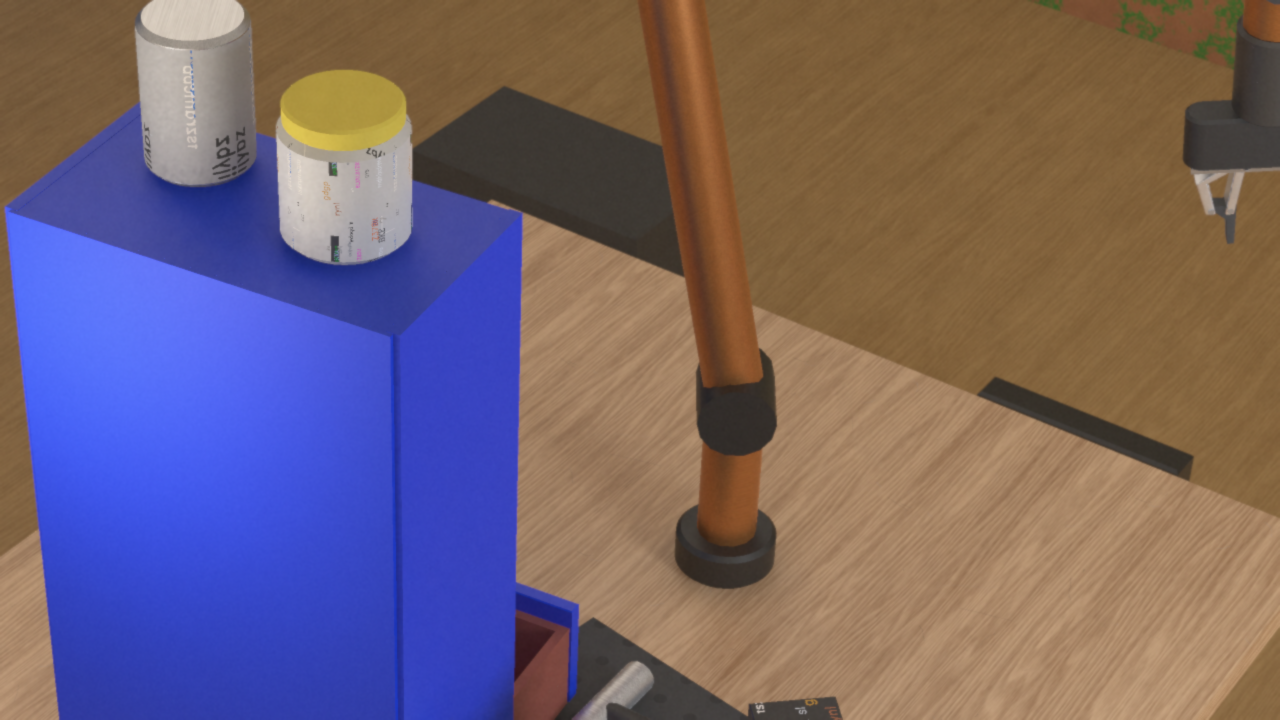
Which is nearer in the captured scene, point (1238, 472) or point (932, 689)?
point (932, 689)

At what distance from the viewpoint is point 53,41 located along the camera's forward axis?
5033 millimetres

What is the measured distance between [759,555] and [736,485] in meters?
0.072

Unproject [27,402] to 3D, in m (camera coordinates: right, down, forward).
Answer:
(-0.416, 0.029, 1.962)

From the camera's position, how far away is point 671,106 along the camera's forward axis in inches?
85.94

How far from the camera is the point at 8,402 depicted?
4182 millimetres

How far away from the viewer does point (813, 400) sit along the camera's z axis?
266.1 cm

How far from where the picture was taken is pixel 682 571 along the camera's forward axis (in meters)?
2.448

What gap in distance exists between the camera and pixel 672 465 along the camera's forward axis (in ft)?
8.444

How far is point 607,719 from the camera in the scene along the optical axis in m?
2.271

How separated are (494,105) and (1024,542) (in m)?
1.837

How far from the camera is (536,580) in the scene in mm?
2438

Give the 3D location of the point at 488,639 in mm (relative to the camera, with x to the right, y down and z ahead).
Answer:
(-108, 199, 2057)

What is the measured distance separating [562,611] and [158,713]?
341 millimetres

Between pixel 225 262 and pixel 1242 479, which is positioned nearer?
pixel 225 262

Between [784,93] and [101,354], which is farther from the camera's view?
[784,93]

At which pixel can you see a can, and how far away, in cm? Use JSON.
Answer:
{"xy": [196, 90], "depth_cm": 185.3}

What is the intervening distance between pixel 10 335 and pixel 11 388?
13.5 centimetres
